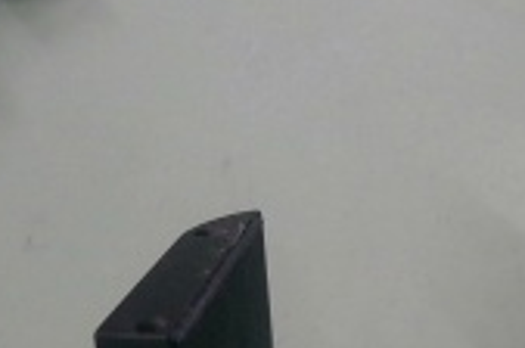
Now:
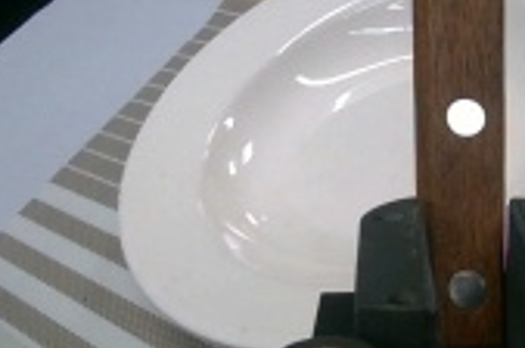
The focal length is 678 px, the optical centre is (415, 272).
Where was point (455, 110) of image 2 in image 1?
out of view
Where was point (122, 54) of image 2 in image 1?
out of view
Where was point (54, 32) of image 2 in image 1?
out of view
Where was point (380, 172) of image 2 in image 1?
out of view
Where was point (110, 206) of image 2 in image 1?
out of view
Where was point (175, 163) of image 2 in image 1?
out of view
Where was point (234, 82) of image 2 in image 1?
out of view
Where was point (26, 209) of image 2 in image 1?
out of view
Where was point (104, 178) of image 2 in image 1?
out of view
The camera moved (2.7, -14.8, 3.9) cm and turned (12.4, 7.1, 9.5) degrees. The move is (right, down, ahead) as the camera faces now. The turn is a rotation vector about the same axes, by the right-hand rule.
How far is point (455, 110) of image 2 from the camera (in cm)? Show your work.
In image 1: out of view, so can't triangulate
Depth ~ 9.4 cm
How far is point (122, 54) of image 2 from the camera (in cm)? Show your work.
In image 1: out of view, so can't triangulate
Depth ~ 40.8 cm
